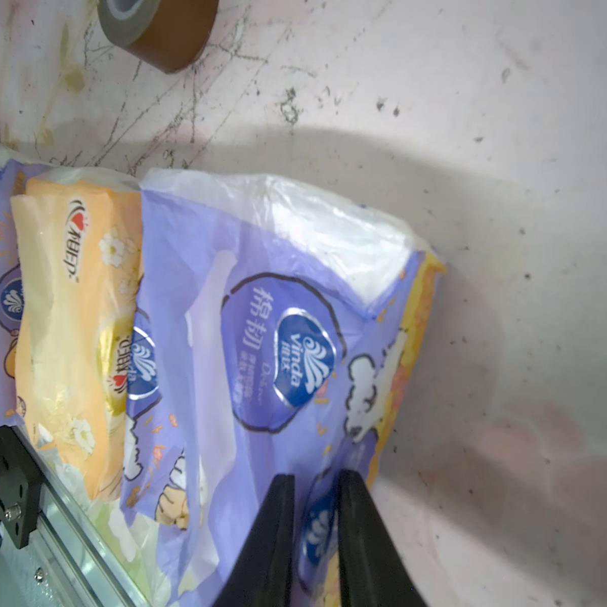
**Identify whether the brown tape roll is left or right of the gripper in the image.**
left

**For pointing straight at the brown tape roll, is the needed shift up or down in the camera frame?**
up

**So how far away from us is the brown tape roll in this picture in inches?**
roughly 5.7 inches

